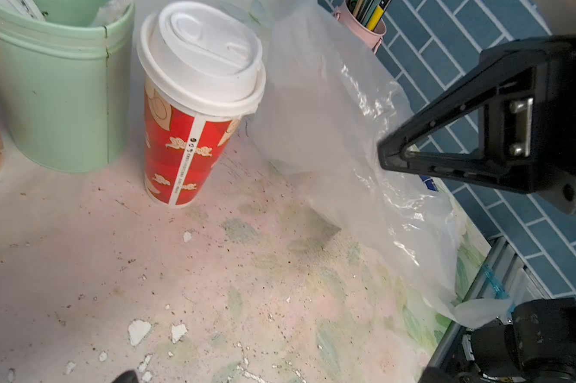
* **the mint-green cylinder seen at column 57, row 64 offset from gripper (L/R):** 15.5 cm left
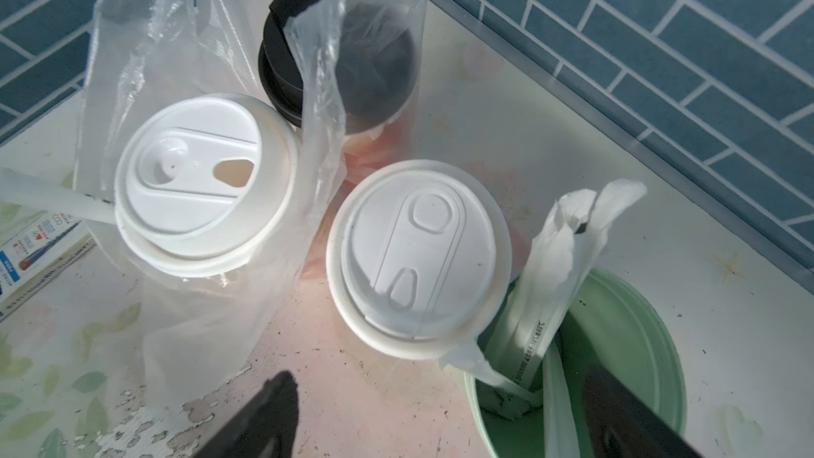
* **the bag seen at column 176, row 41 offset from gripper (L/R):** 12.1 cm left
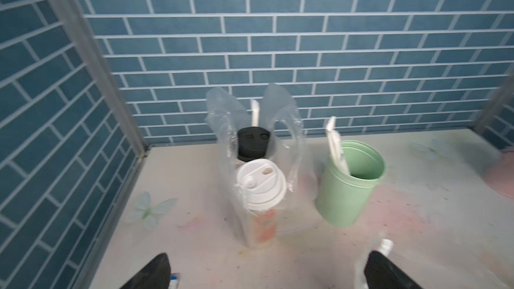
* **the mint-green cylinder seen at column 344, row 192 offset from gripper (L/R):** 15.0 cm right
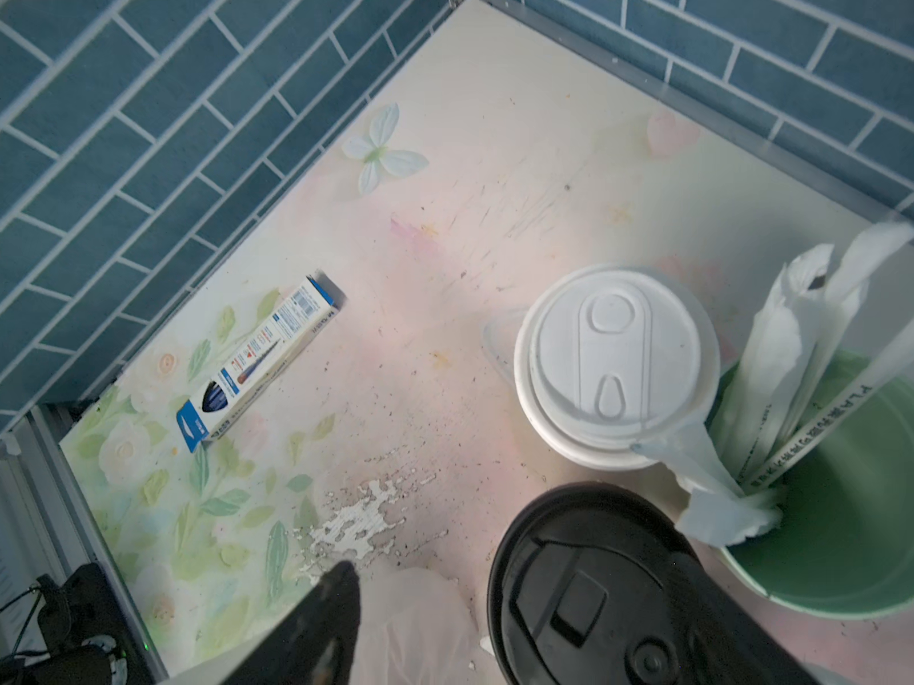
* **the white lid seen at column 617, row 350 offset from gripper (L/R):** 4.8 cm right
